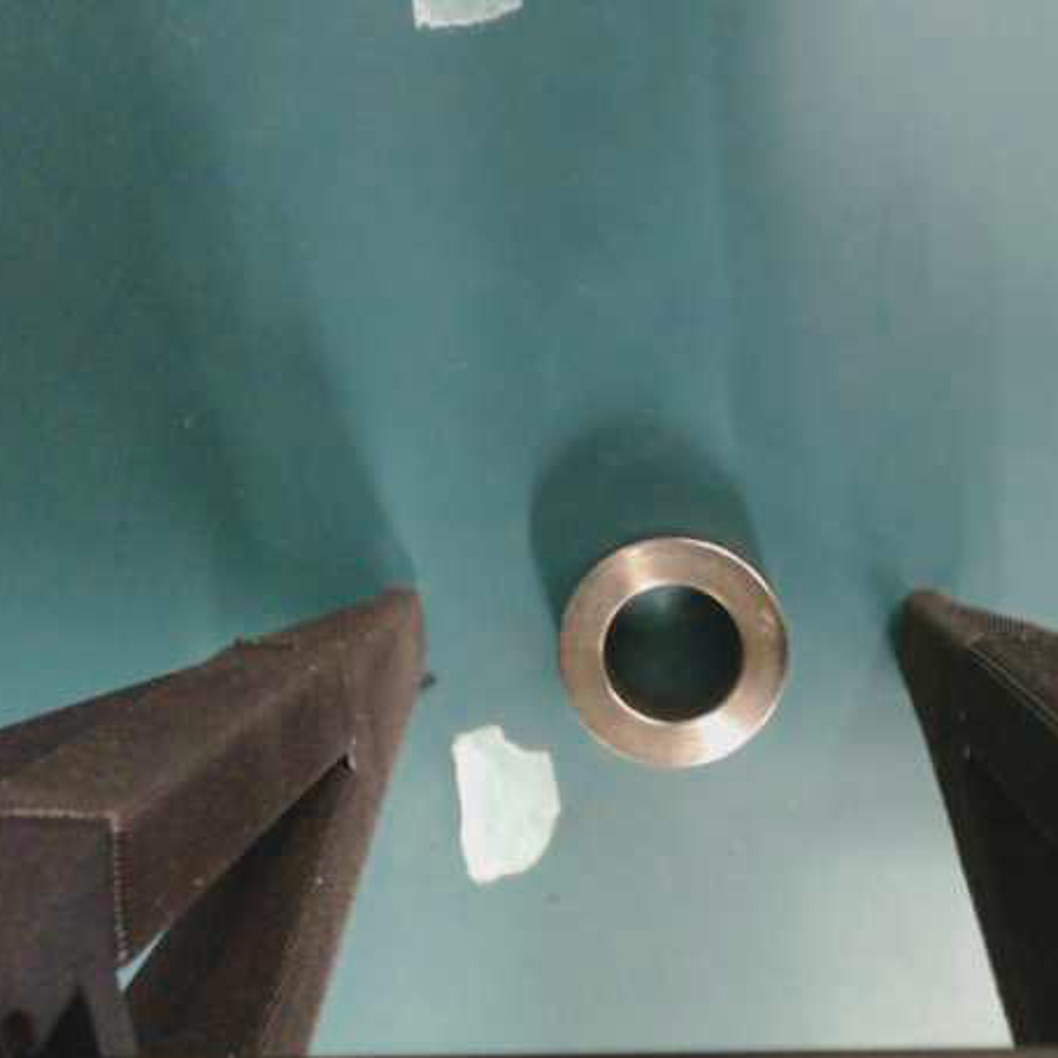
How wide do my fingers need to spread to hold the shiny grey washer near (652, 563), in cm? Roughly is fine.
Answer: 2 cm
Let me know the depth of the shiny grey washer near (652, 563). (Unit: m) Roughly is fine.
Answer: 0.15 m
